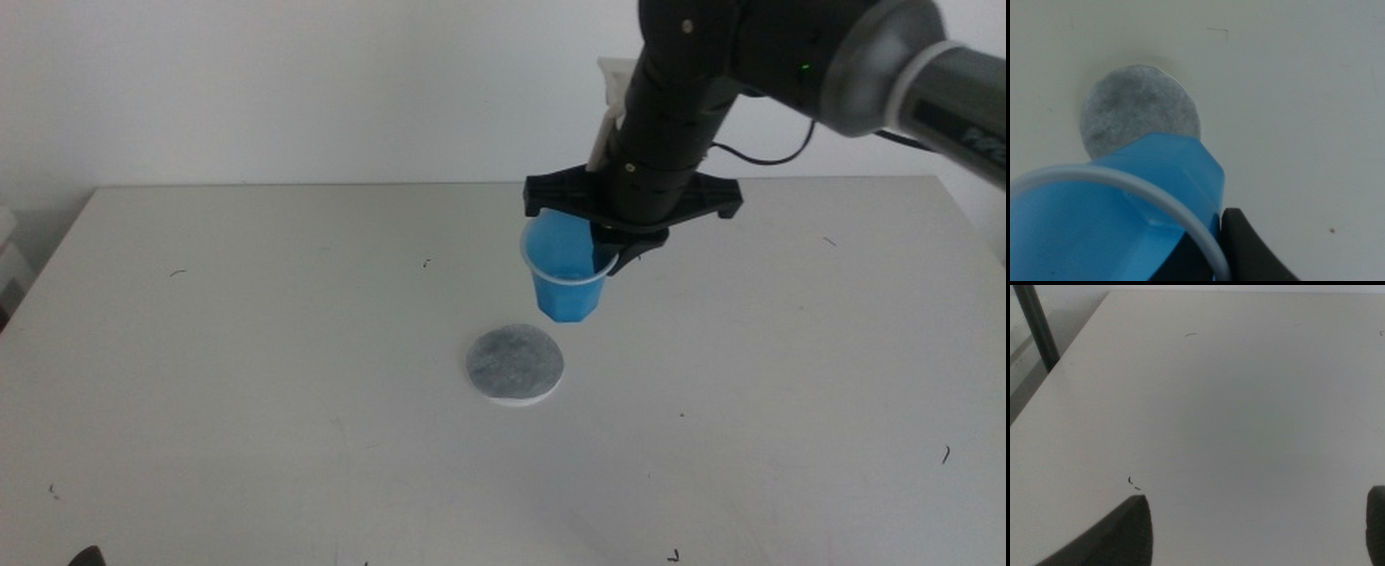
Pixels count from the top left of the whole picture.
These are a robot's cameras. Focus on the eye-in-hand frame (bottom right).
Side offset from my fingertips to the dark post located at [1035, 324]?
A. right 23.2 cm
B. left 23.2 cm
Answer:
B. left 23.2 cm
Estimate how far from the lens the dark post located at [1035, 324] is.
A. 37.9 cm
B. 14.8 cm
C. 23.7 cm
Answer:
A. 37.9 cm
